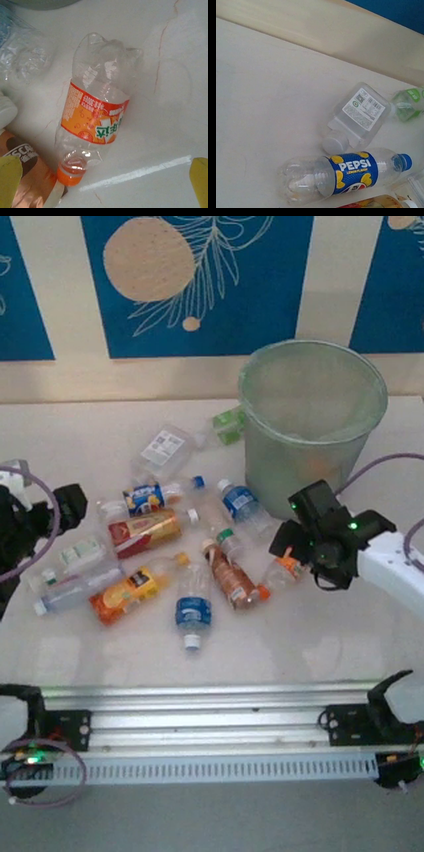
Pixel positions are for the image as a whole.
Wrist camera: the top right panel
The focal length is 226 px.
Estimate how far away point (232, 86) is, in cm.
38.5
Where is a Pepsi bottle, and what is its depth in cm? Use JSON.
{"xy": [349, 173], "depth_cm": 30.7}
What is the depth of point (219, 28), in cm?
44.8
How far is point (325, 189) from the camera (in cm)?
29.4
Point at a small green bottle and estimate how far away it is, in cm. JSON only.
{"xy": [412, 101], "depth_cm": 47.7}
